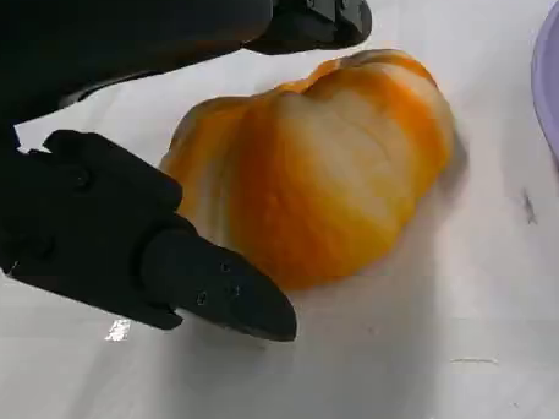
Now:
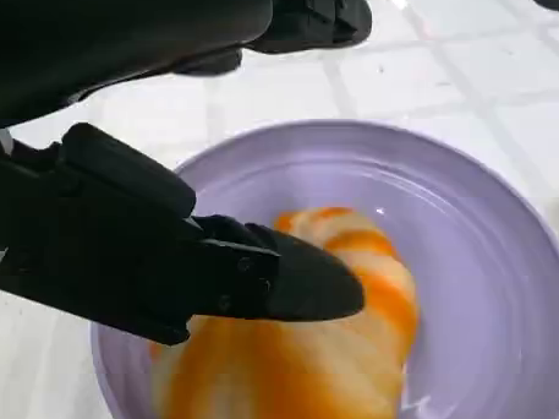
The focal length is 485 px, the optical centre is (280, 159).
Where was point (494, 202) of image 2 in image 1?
out of view
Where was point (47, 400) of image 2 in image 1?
[465, 264]
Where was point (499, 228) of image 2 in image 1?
out of view
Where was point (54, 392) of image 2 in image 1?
[474, 256]
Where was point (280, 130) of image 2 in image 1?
out of view
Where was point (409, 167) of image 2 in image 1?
out of view
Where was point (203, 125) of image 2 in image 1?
out of view
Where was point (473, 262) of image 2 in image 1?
out of view
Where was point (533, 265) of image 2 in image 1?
out of view
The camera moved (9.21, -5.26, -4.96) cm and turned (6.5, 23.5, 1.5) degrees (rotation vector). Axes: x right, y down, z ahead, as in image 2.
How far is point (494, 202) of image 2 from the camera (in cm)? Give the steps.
Match in image 1: out of view, so can't triangulate
Estimated depth ≈ 23.4 cm
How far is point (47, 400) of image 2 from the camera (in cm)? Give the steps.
Match in image 1: (465, 264)
Lens distortion: small
With the camera's turn undone = (465, 264) rotated by (-6.5, -23.5, -1.5) degrees = (263, 313)
Disparity in x = 263 − 47 = 216 px
Pixels from centre = 263 − 280 = -17 px
Depth = (focal length × move right − pixels from centre × move ahead) / disparity = (485 × 9.21 − (-17) × (-4.96)) / 216 = (4466.85 − 84.32) / 216 = 4382.53 / 216 = 20.3 cm
